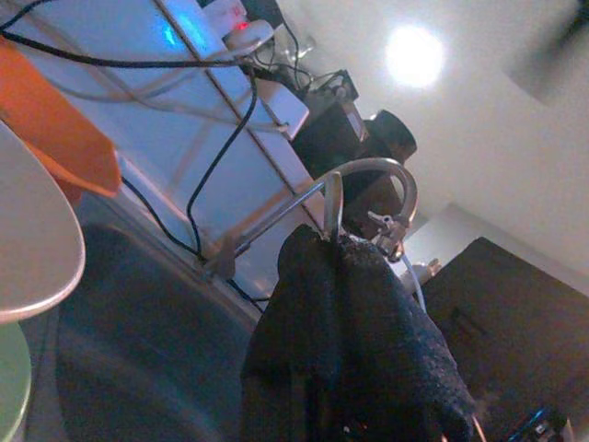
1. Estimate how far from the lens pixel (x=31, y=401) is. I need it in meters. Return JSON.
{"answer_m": 0.184}
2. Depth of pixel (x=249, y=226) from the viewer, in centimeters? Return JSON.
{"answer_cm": 60.9}
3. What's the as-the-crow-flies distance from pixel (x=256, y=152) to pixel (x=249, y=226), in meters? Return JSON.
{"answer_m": 0.126}
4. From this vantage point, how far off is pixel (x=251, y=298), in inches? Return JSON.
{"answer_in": 27.5}
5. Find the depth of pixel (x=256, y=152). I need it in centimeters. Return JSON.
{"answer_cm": 55.4}
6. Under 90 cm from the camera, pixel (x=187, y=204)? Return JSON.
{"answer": true}
